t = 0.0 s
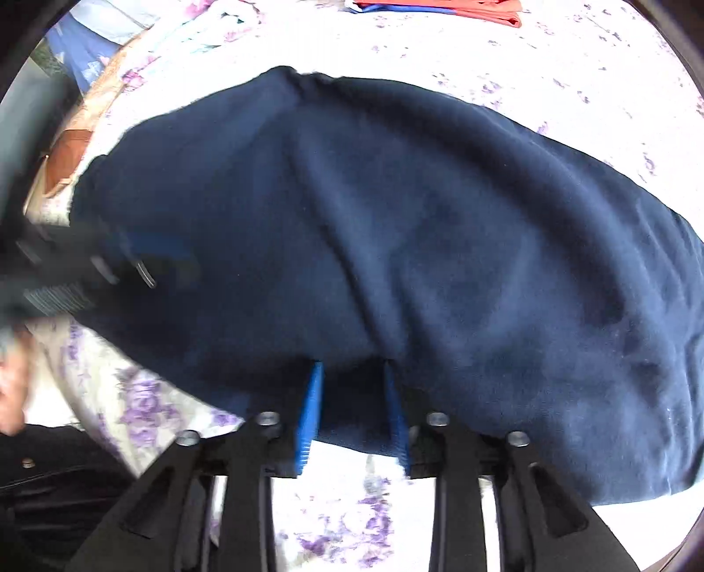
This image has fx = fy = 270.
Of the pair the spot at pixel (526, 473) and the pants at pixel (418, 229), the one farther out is the pants at pixel (418, 229).
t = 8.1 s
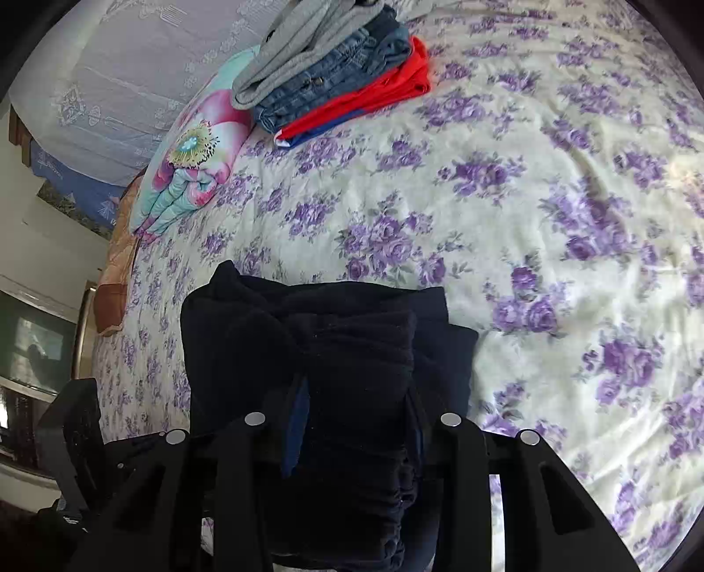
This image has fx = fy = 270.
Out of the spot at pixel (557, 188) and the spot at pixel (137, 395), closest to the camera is the spot at pixel (557, 188).
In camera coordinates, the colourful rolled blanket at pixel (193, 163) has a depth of 32.6 centimeters.
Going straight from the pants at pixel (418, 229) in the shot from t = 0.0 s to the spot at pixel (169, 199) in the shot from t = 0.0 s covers 15.3 centimeters.
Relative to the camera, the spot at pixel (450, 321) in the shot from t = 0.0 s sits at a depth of 11.2 centimeters.
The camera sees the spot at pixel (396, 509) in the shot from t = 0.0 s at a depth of 10.6 centimeters.
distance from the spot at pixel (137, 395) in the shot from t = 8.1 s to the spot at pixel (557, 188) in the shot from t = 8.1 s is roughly 65.0 centimeters
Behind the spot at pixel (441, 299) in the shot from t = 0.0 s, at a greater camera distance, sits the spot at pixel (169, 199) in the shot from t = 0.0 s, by 2.2 centimeters.
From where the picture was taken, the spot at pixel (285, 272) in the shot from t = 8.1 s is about 24.4 centimeters away.
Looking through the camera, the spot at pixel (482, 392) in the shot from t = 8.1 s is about 13.3 centimeters away.
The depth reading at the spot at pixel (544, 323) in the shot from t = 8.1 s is 12.5 centimeters.
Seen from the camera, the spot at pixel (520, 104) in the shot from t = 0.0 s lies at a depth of 13.1 centimeters.
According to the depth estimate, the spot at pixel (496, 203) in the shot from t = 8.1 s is 15.8 centimeters from the camera.
